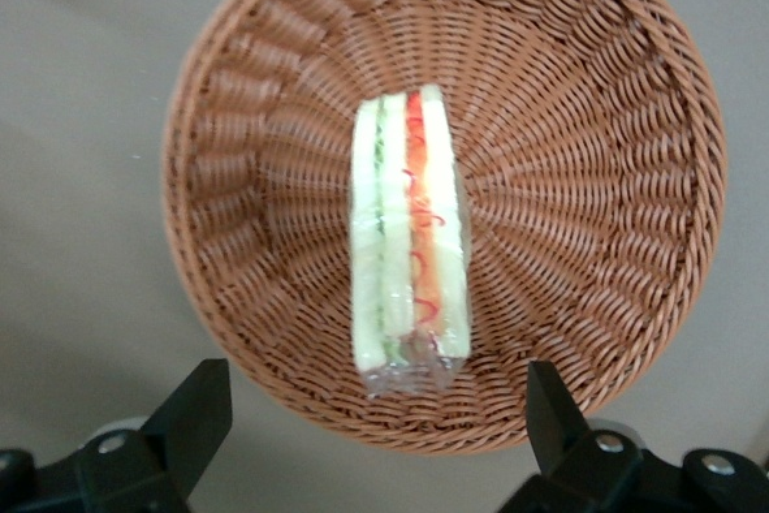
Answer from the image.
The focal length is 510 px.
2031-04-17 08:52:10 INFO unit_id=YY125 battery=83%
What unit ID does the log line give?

The unit ID in the log line is YY125.

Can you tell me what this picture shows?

A plastic-wrapped sandwich lies in a round wicker basket on a pale grey surface, with two black gripper fingers at the bottom of the view.

Operator question: how far should I jog the arm left/right and up/down to center on the sandwich at (405, 240), in inches?

0.2 to the right / 1.1 up

How much does the wrist need to advance for the fingertips to be even with the round reddish-brown wicker basket at (584, 149), in inches?

5.5

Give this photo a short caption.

Wrapped sandwich in a wicker basket

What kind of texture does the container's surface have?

A woven wicker texture

Left of the end effector or right of it, where's the round reddish-brown wicker basket at (584, 149)?

right

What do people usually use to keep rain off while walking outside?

An umbrella or a raincoat

